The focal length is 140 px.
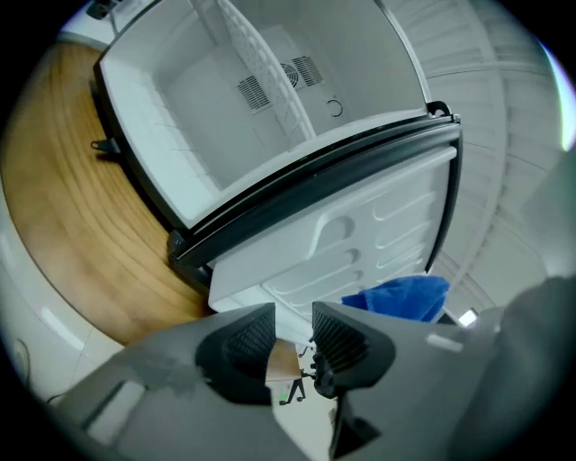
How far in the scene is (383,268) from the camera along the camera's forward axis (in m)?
0.239

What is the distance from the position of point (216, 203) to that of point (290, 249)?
0.121 m

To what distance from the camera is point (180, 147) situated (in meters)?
0.190

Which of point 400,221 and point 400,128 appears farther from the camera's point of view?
point 400,221

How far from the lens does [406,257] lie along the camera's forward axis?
23.6 centimetres

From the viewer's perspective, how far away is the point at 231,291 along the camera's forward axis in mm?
115

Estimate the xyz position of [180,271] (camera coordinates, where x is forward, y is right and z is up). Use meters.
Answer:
(0.158, -0.160, -0.053)

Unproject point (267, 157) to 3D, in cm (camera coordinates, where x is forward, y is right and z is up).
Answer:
(31.4, -6.4, 19.5)

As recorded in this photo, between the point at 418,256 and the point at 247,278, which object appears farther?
the point at 418,256

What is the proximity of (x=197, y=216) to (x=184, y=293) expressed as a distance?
0.117m

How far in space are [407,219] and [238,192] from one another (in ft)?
0.809

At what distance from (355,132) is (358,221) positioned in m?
0.112

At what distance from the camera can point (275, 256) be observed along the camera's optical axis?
118 millimetres

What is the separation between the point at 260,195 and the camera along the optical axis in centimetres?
12.2

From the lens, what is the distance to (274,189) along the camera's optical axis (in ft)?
0.396

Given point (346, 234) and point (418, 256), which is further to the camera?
point (418, 256)

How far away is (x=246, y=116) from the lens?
0.260 meters

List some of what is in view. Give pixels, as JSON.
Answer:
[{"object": "cloth", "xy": [400, 296]}]
